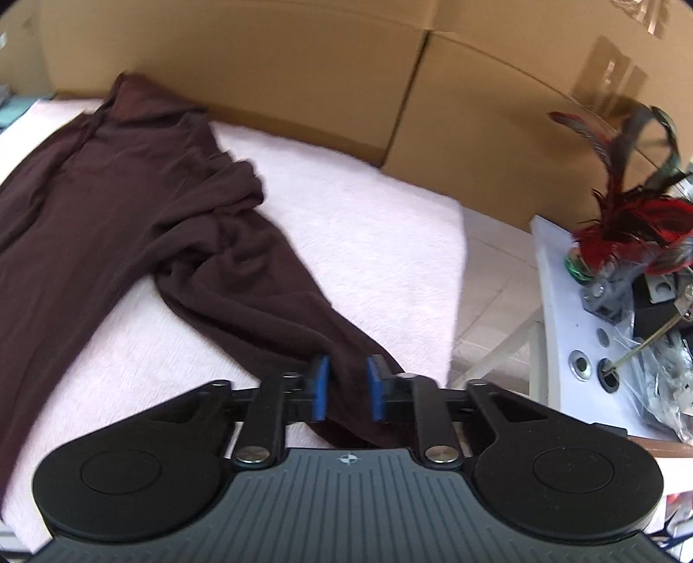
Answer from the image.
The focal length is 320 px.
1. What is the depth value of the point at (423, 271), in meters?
It's roughly 0.253 m from the lens.
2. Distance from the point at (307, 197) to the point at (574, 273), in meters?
~0.279 m
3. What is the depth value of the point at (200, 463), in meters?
It's 0.050 m away.
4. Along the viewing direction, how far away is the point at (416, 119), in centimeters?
Looks like 28.0 cm.
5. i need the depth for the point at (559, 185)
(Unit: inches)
Looks like 10.7 in.
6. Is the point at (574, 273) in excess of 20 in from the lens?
Nope
